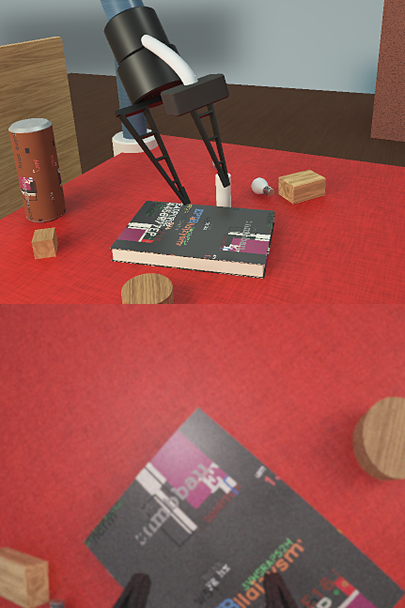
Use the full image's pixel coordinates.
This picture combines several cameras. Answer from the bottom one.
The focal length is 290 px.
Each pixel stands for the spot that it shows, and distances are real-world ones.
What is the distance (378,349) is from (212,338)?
123 mm

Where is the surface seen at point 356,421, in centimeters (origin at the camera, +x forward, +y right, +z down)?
(16.7, 10.0, -2.2)

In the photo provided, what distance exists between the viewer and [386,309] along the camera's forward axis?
17.0 cm

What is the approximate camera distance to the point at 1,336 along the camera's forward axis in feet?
0.861

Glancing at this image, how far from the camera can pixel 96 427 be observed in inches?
8.22

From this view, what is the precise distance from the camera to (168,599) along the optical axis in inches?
6.35

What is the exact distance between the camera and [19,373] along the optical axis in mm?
242

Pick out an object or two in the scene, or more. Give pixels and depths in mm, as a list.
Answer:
- book [223,552]: 158 mm
- block [17,576]: 177 mm

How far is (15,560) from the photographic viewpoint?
0.612 ft

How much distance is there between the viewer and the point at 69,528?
20.4 cm

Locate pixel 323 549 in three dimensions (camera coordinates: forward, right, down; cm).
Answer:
(14.6, 6.8, 5.3)

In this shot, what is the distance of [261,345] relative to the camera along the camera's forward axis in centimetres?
18.9

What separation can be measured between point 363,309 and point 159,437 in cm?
18.2

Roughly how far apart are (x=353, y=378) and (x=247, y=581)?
148mm
